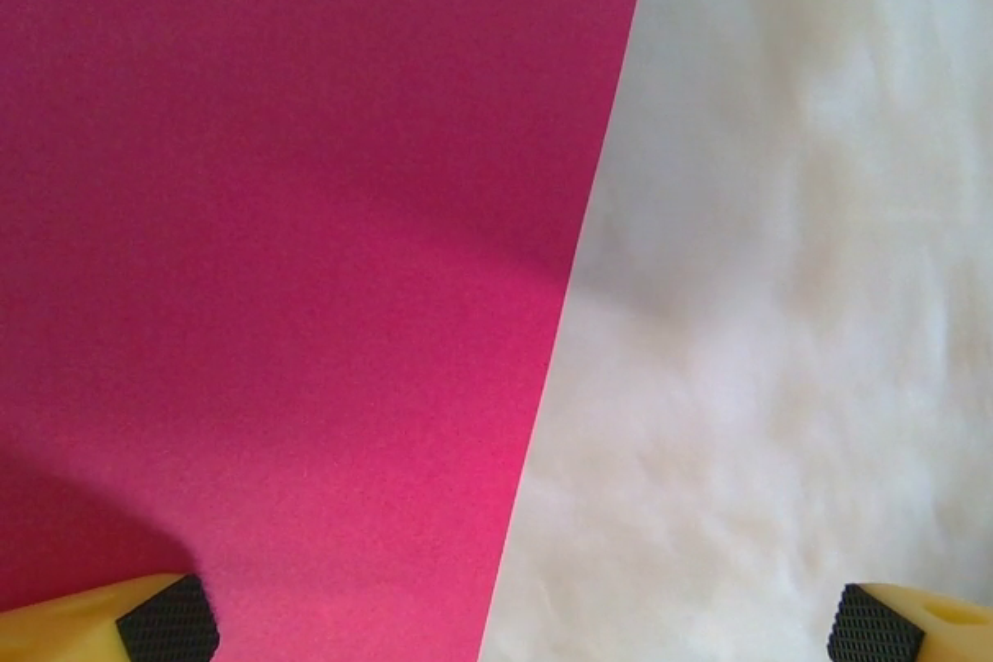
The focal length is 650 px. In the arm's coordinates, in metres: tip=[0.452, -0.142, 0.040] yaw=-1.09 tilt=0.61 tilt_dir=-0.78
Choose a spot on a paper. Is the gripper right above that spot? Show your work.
Paper: at (279, 305)
Going straight down, the gripper lands at: (445, 542)
Offset right in the picture ≈ -0.025 m
Offset up in the picture ≈ 0.043 m
Picture right, in the arm's axes = (cos(yaw), sin(yaw)) = (cos(-1.09), sin(-1.09)) = (0.462, -0.887)
Picture up, in the arm's axes = (-sin(yaw), cos(yaw)) = (0.887, 0.462)
Move = offset right × picture right + offset up × picture up = -0.025 × (0.462, -0.887) + 0.043 × (0.887, 0.462) = (0.027, 0.042) m
New position = tip + move = (0.452, -0.142) + (0.027, 0.042) = (0.479, -0.100) m
Distance to move = √(0.027² + 0.042²) = 0.050 m
Lined up (within 0.02 m)? 0.050 ≥ 0.02, so no
